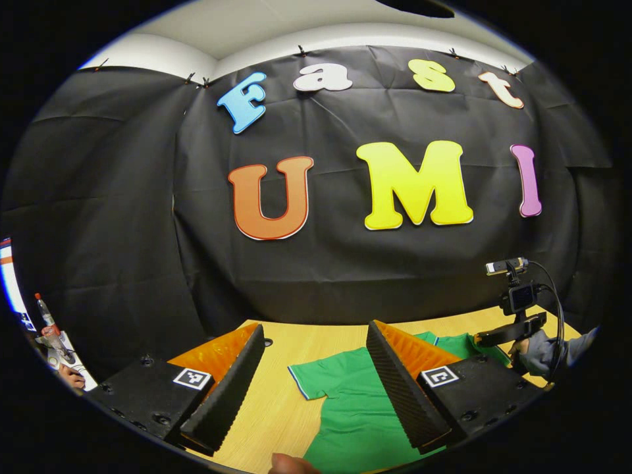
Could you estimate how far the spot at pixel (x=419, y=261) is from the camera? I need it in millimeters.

546

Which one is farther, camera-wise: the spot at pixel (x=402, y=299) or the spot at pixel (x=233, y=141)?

spot at pixel (x=233, y=141)

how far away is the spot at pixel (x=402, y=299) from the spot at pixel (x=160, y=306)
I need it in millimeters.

823

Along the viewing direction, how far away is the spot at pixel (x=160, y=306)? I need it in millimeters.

564

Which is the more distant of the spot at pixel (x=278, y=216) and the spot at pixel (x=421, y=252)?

spot at pixel (x=278, y=216)

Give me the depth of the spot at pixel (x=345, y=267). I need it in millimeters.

598

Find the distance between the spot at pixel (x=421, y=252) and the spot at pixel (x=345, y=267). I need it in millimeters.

225

